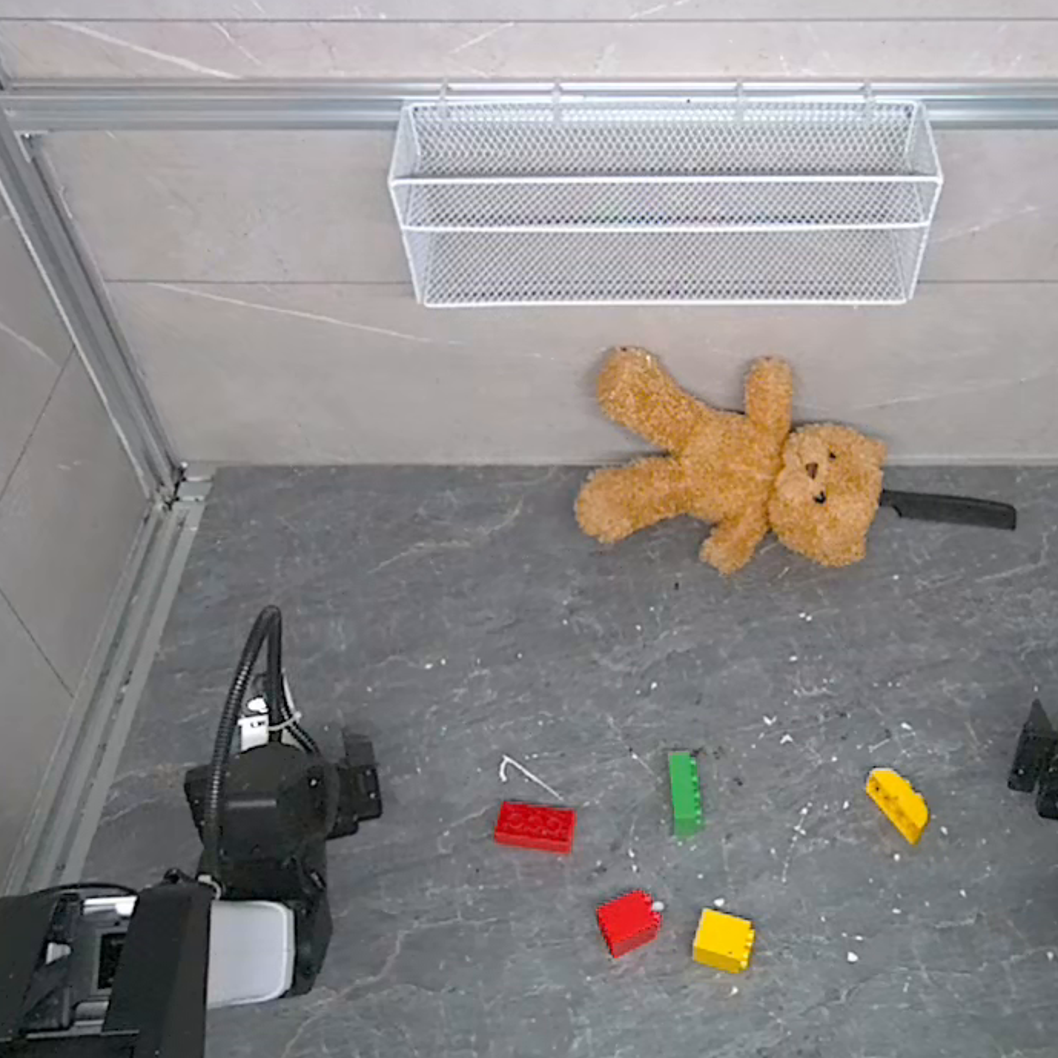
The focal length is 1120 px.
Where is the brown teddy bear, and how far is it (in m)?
(751, 473), 1.134 m
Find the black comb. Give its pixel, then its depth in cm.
(958, 510), 119.6 cm
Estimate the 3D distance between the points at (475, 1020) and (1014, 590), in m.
0.660
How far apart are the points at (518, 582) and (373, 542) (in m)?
0.165
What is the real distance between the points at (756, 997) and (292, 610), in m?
0.581
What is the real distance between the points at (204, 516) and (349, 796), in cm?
47.1
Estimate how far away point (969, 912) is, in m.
0.916
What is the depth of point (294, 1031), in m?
0.858
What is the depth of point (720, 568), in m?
1.132
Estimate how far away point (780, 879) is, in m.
0.936
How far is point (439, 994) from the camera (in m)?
0.876
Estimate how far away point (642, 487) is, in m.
1.117
